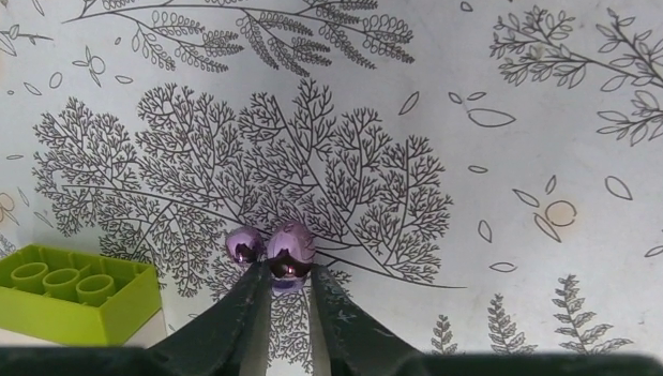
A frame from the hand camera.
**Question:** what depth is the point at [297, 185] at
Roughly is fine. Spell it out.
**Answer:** fourteen centimetres

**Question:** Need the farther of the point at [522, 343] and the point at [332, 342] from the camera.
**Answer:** the point at [522, 343]

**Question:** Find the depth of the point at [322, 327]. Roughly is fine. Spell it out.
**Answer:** nine centimetres

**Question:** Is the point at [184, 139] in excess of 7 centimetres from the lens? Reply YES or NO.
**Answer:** YES

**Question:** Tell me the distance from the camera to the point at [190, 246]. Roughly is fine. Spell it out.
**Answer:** sixteen centimetres

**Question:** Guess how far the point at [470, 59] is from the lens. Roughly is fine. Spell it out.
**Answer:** twelve centimetres

